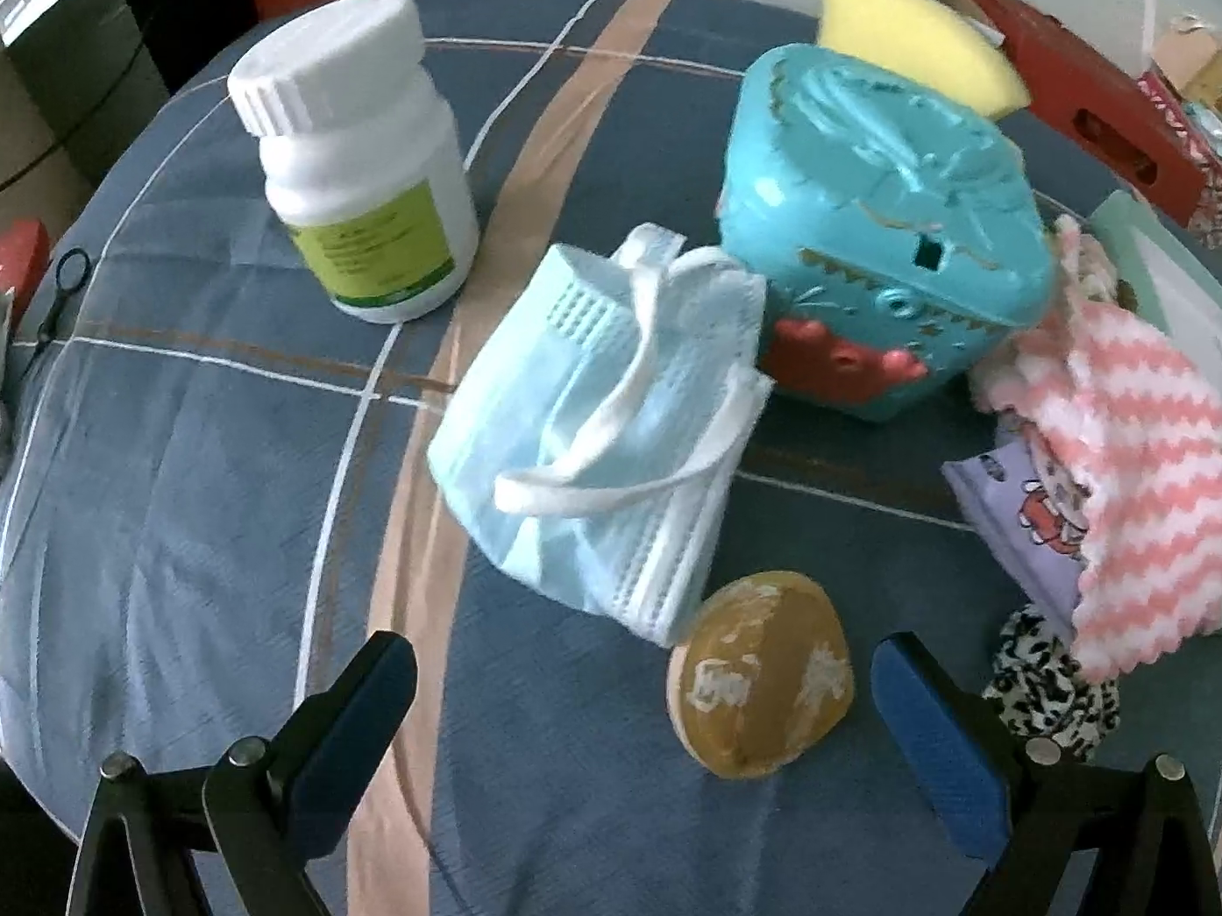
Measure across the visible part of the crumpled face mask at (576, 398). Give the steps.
Physical span ≈ 6.0 cm
Endpoints: (478, 356), (737, 467)
Span in pixels = √((737 − 478)² + (467 − 356)²) = 282 px
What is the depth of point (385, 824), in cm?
11.7
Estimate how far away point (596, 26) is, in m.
0.23
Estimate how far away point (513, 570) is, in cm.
12.7
